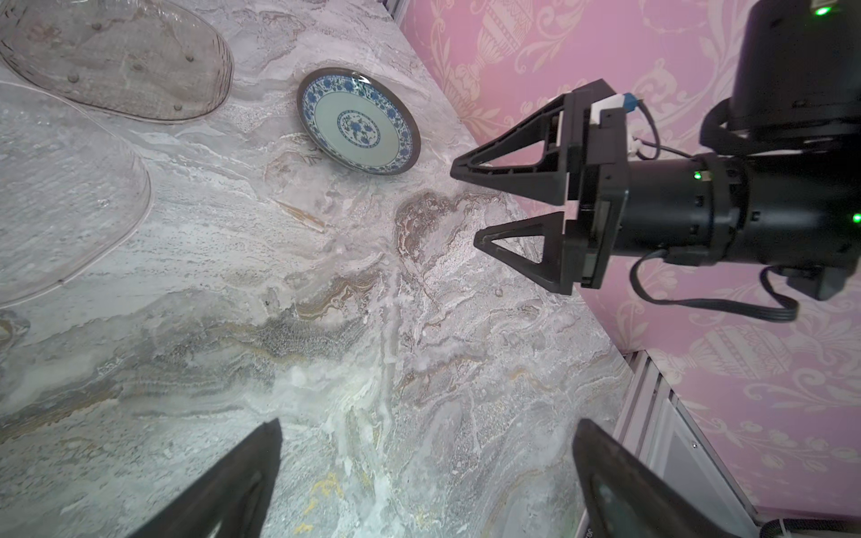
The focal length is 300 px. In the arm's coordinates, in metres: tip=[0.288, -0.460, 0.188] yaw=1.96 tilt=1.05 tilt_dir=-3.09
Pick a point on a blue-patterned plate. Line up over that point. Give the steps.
Blue-patterned plate: at (360, 124)
Spot straight below the gripper: (308, 441)
Error right in the picture ≈ 0.006 m
Error up in the picture ≈ 0.326 m
Picture right, in the arm's axes = (cos(yaw), sin(yaw)) = (cos(1.96), sin(1.96)) = (-0.379, 0.925)
Picture up, in the arm's axes = (-sin(yaw), cos(yaw)) = (-0.925, -0.379)
Move = error right × picture right + error up × picture up = 0.006 × (-0.379, 0.925) + 0.326 × (-0.925, -0.379) = (-0.304, -0.118) m
Goal = tip + move = (0.288, -0.460) + (-0.304, -0.118) = (-0.016, -0.578) m
Length of the move = √((-0.304)² + (-0.118)²) = 0.326 m
Lined up before the move (within 0.02 m)? 0.326 ≥ 0.02, so no
